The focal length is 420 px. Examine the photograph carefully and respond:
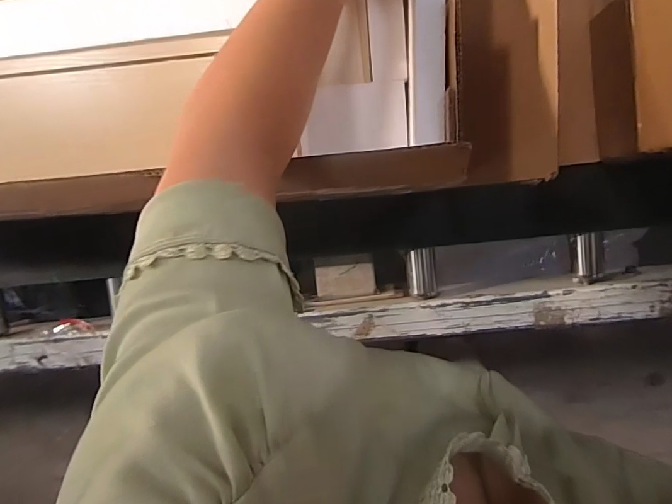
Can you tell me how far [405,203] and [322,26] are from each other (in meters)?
0.29

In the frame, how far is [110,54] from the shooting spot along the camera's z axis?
0.53 m

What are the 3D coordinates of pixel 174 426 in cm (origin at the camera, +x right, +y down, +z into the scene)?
(-5.6, 6.0, 14.5)

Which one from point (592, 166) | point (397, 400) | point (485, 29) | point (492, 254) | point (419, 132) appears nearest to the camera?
point (397, 400)

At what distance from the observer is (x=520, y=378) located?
1.32 m

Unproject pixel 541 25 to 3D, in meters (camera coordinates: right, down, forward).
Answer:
(0.180, -0.197, 0.359)

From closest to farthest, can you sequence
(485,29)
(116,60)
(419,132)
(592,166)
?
(419,132) → (485,29) → (592,166) → (116,60)

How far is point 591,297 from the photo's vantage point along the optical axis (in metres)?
0.50

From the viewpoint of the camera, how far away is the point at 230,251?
7.92 inches

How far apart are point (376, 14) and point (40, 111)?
0.38 m

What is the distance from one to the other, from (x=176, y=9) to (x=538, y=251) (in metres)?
0.67

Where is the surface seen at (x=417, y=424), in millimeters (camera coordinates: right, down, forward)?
(55, 116, 278)

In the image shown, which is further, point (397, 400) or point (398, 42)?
point (398, 42)

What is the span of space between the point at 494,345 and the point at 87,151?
125.9 centimetres

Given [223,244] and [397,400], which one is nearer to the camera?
[223,244]

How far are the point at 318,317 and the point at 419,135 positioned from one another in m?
0.27

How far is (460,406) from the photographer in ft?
1.03

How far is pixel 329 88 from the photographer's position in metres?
0.42

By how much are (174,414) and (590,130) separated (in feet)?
1.67

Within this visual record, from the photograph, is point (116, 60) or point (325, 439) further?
point (116, 60)

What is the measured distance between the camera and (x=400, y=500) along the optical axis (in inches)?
8.70

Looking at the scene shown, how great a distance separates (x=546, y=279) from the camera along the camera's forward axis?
55.1 cm

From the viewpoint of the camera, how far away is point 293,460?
164mm
